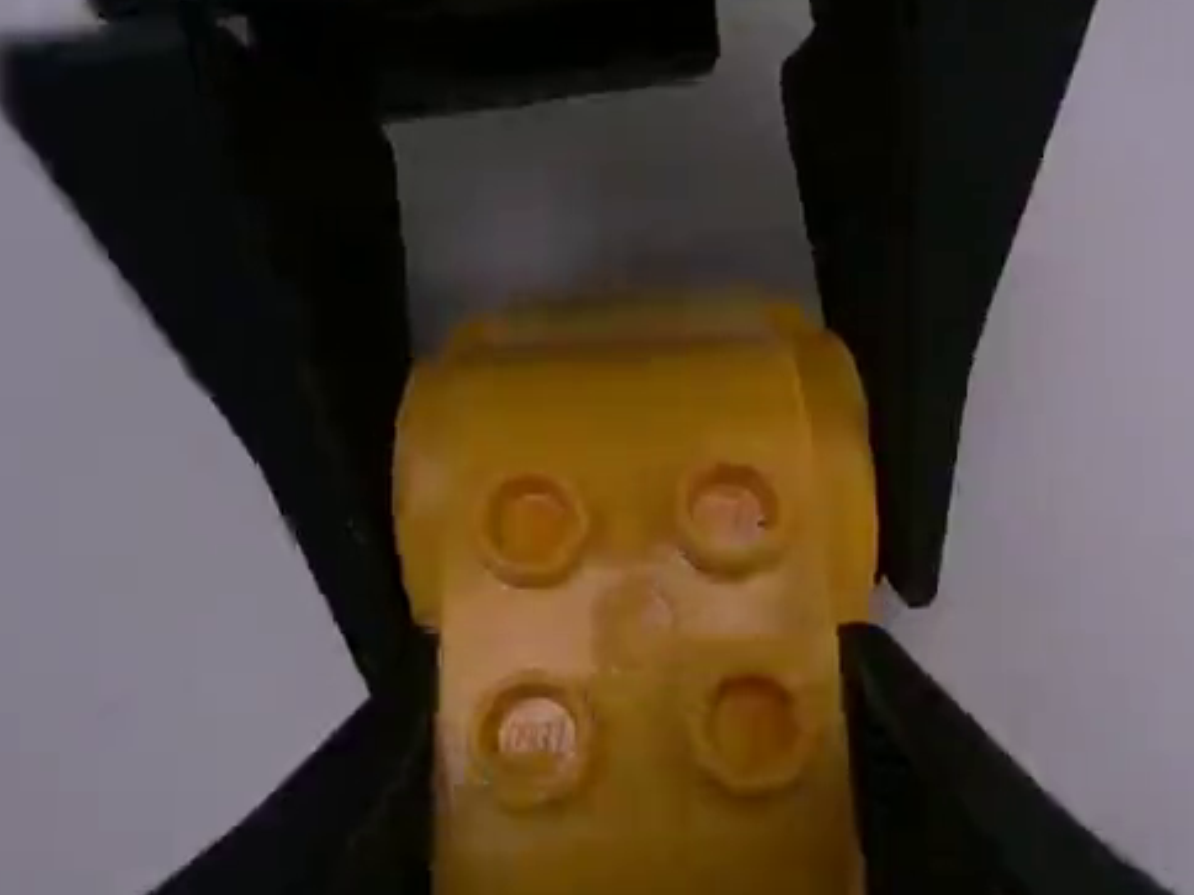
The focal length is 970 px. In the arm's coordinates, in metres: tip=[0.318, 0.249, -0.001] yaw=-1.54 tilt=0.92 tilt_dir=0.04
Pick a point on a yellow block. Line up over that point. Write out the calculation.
Yellow block: at (637, 501)
Spot straight below the gripper: (661, 684)
Error right in the picture ~ -0.002 m
Error up in the picture ~ 0.012 m
Picture right, in the arm's axes = (cos(yaw), sin(yaw)) = (cos(-1.54), sin(-1.54)) = (0.031, -1.000)
Picture up, in the arm's axes = (-sin(yaw), cos(yaw)) = (1.000, 0.031)
Move = error right * picture right + error up * picture up = -0.002 * (0.031, -1.000) + 0.012 * (1.000, 0.031) = (0.012, 0.002) m
Goal = tip + move = (0.318, 0.249) + (0.012, 0.002) = (0.330, 0.251) m
Distance to move = sqrt(0.012**2 + 0.002**2) = 0.012 m
Lined up already (within 0.02 m)? 0.012 < 0.02, so yes
